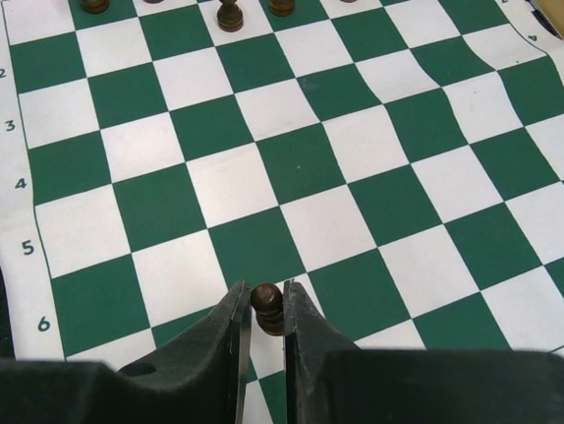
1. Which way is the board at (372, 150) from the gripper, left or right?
Should be right.
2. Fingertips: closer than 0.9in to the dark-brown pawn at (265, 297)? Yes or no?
yes
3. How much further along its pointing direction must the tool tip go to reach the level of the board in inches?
About 3.9in.
